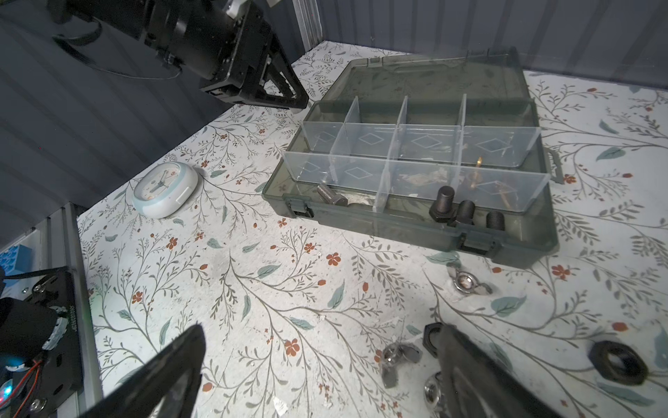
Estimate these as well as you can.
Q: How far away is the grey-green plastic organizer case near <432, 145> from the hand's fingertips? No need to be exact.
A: 266 millimetres.
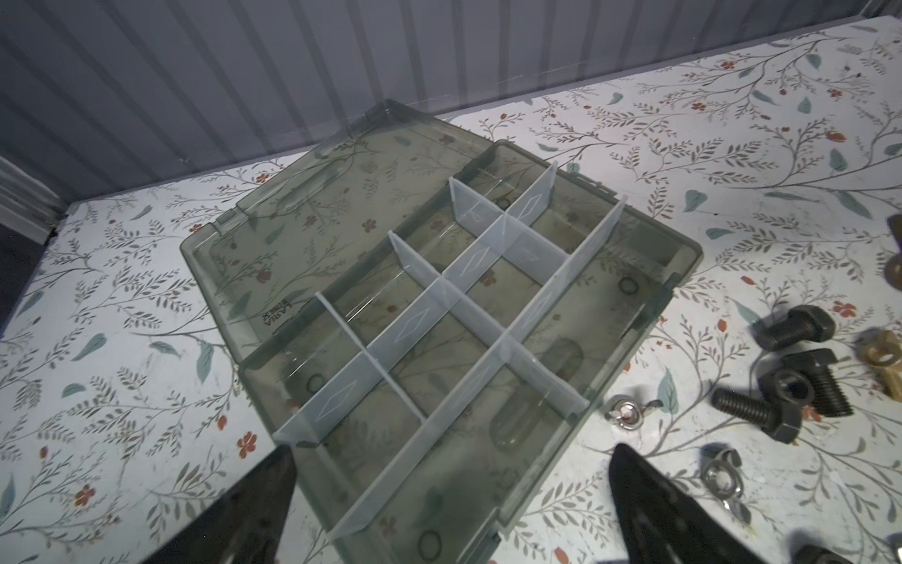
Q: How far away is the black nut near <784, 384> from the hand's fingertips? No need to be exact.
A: 267 millimetres.
